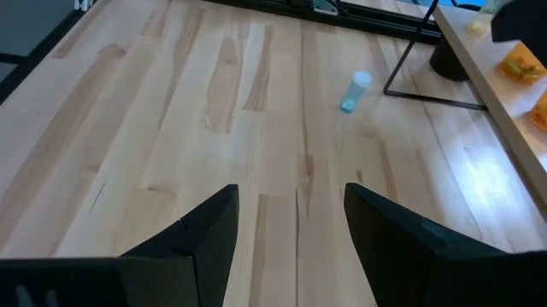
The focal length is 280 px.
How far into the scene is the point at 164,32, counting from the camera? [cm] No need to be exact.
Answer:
~47 cm.
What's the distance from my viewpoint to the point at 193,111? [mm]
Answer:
~375 mm.
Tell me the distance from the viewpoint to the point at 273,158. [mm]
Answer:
~352 mm.
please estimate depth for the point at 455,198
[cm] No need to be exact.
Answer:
~36 cm.
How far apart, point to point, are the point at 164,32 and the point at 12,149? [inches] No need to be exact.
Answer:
~11 in.
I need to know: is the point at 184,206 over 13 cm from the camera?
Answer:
Yes.
